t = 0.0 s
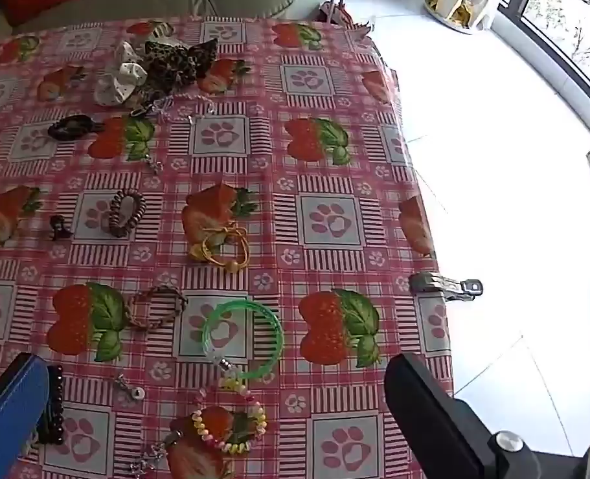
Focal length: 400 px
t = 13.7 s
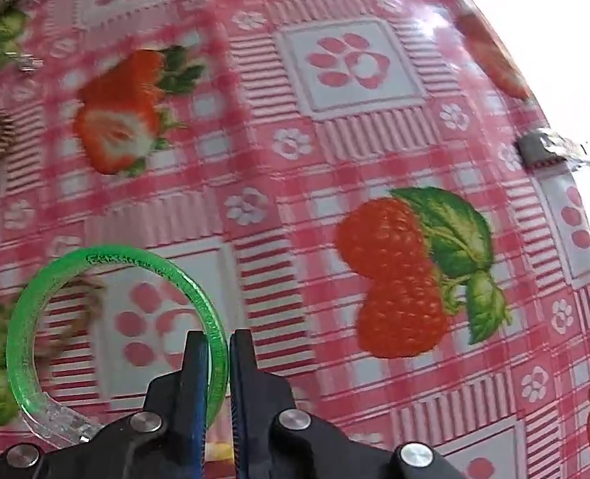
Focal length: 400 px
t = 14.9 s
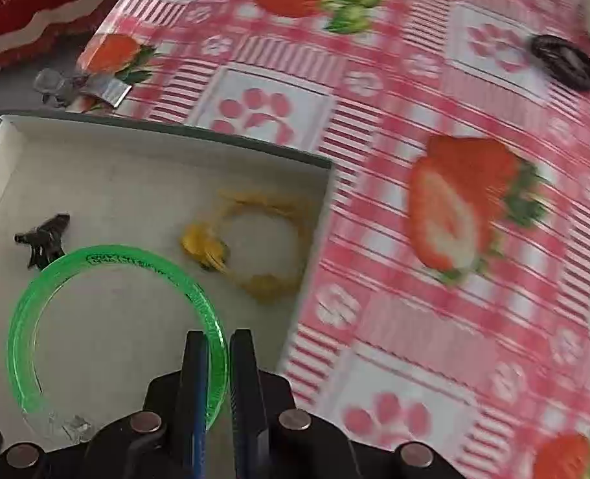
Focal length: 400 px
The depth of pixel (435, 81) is 22 centimetres.
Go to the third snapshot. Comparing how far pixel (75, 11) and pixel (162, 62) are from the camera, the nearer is pixel (162, 62).
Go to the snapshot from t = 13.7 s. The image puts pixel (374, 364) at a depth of 17 centimetres.
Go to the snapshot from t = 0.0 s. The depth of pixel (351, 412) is 36 centimetres.
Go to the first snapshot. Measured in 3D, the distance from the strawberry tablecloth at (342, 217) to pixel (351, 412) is 22 centimetres.
